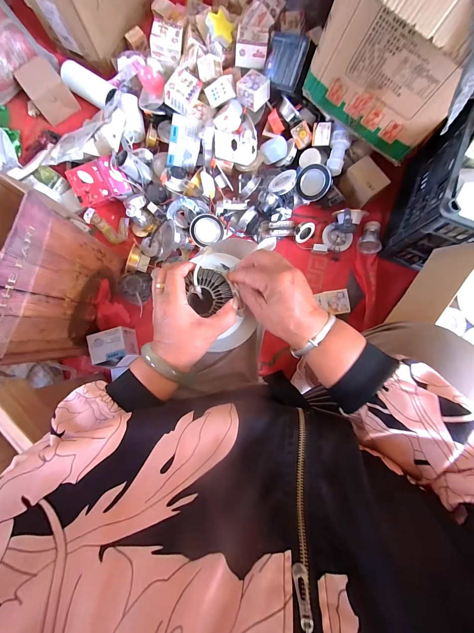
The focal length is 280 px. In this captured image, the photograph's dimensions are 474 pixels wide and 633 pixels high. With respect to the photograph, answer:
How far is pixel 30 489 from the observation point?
17.6 centimetres

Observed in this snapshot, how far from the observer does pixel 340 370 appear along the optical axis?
27.8 centimetres

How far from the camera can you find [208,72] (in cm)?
79.5

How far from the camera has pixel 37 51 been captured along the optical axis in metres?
0.843

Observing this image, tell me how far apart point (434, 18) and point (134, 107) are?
0.758 meters

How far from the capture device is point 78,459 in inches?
7.70

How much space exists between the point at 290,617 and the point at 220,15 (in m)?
1.141

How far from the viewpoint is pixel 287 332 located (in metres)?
0.290

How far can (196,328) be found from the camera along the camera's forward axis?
1.005 feet

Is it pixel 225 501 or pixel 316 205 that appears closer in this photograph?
pixel 225 501

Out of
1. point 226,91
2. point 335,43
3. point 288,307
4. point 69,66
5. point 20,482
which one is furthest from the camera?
point 69,66

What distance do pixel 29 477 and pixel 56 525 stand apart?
0.117 ft

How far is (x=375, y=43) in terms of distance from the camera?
563 millimetres

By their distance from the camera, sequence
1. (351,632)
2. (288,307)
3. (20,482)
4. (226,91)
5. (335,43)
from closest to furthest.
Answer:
1. (351,632)
2. (20,482)
3. (288,307)
4. (335,43)
5. (226,91)

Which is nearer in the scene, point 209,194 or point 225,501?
point 225,501

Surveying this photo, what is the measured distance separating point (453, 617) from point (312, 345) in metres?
0.193

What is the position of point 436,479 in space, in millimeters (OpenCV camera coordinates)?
(174, 142, 242)

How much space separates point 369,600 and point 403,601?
0.061ft

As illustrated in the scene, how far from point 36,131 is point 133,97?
361 mm

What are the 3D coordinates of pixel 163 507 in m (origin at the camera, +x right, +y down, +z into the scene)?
(-0.048, 0.124, 0.181)

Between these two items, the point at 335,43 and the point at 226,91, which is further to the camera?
the point at 226,91

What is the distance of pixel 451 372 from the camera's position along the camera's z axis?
327 millimetres

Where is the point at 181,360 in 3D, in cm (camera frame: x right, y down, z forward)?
(-6.2, 4.9, 31.1)
